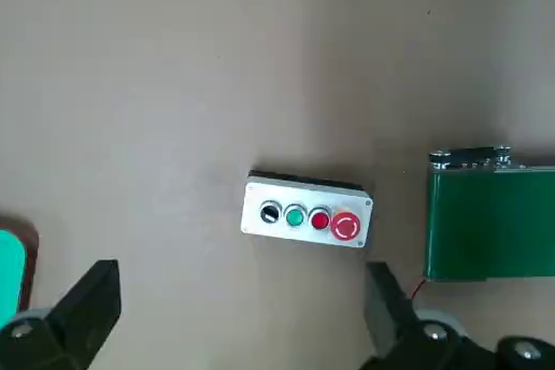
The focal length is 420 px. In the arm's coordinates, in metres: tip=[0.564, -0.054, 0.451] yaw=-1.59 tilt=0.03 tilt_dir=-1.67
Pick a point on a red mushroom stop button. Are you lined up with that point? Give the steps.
Red mushroom stop button: at (345, 226)
Going straight down, the gripper lands at: (257, 127)
Gap right in the picture ≈ 0.113 m
Gap up in the picture ≈ -0.120 m
Picture right, in the arm's axes = (cos(yaw), sin(yaw)) = (cos(-1.59), sin(-1.59)) = (-0.019, -1.000)
Picture up, in the arm's axes = (-sin(yaw), cos(yaw)) = (1.000, -0.019)
Move = gap right × picture right + gap up × picture up = 0.113 × (-0.019, -1.000) + (-0.120) × (1.000, -0.019) = (-0.122, -0.111) m
New position = tip + move = (0.564, -0.054) + (-0.122, -0.111) = (0.442, -0.165) m
Length of the move = √((-0.122)² + (-0.111)²) = 0.165 m
Lined up (within 0.02 m)? 0.165 ≥ 0.02, so no
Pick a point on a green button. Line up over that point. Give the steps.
Green button: at (295, 215)
Going straight down, the gripper lands at: (257, 127)
Gap right in the picture ≈ 0.048 m
Gap up in the picture ≈ -0.108 m
Picture right, in the arm's axes = (cos(yaw), sin(yaw)) = (cos(-1.59), sin(-1.59)) = (-0.019, -1.000)
Picture up, in the arm's axes = (-sin(yaw), cos(yaw)) = (1.000, -0.019)
Move = gap right × picture right + gap up × picture up = 0.048 × (-0.019, -1.000) + (-0.108) × (1.000, -0.019) = (-0.109, -0.046) m
New position = tip + move = (0.564, -0.054) + (-0.109, -0.046) = (0.455, -0.100) m
Length of the move = √((-0.109)² + (-0.046)²) = 0.118 m
Already lined up (within 0.02 m)? 0.118 ≥ 0.02, so no
